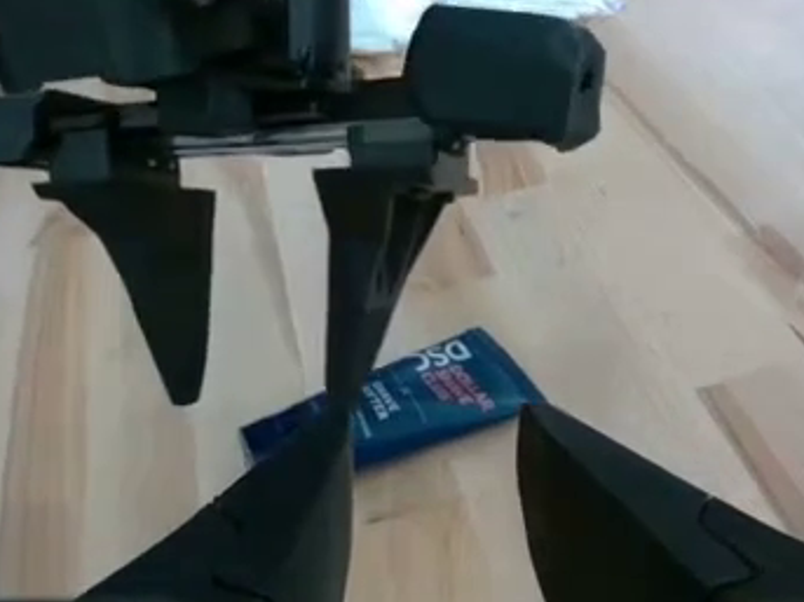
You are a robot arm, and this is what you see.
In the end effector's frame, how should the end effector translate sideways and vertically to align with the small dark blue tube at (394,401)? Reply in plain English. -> It's 5 mm left and 64 mm down.
